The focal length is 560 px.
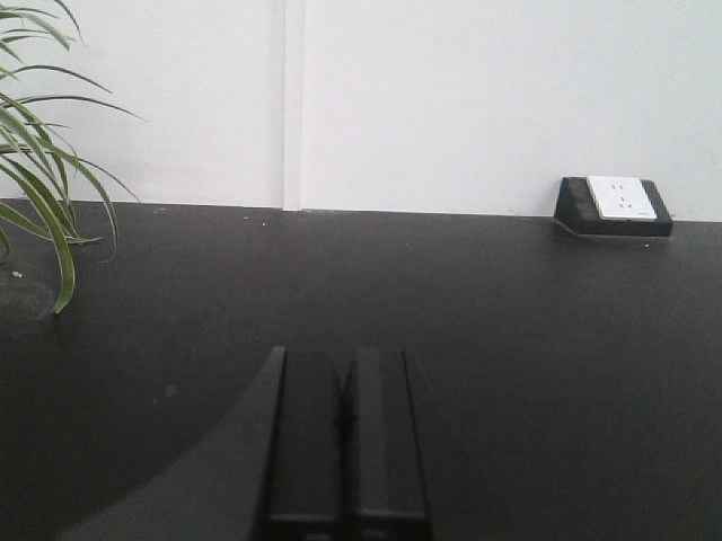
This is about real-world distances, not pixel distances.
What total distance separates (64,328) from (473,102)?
0.622m

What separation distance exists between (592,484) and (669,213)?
0.723 m

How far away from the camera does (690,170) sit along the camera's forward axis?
90.3 cm

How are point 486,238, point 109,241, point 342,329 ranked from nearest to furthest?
point 342,329, point 109,241, point 486,238

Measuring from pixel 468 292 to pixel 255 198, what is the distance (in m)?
0.384

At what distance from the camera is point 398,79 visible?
81.4cm

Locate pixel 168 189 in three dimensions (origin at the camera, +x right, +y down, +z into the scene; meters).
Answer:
(-0.267, -0.086, 0.834)

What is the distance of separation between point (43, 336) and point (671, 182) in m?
0.906

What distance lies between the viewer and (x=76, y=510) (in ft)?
0.999

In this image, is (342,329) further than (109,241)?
No

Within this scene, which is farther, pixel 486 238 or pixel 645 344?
pixel 486 238

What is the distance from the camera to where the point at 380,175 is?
86.0 centimetres

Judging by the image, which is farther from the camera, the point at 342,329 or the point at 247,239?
the point at 247,239

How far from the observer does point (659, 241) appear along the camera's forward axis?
2.669ft

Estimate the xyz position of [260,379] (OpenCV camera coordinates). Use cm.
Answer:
(-1.7, 2.5, 10.5)

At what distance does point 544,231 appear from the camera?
830 mm

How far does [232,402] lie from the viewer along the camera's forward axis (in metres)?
0.401

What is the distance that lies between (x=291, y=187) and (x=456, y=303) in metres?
0.362

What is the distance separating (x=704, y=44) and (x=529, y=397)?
2.278 ft

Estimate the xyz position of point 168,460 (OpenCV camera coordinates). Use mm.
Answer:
(-110, 130, 344)

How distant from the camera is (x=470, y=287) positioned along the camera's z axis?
0.621m

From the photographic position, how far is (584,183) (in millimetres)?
876

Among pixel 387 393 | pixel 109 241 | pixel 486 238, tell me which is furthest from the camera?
pixel 486 238
